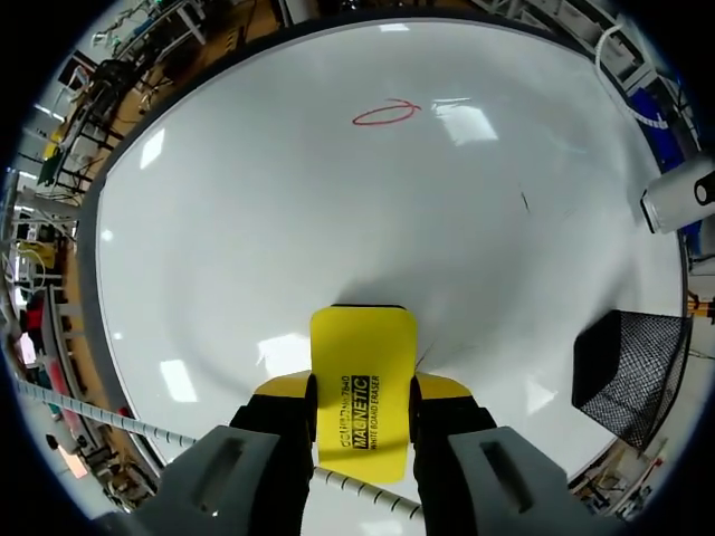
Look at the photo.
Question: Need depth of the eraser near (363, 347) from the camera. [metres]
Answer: 0.096

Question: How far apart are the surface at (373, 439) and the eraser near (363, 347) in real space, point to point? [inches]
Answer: 1.8

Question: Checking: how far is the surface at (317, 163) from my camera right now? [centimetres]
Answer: 13.6

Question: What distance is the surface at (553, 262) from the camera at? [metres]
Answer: 0.124

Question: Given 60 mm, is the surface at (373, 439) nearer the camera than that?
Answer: nope

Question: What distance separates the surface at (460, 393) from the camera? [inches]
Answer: 3.0

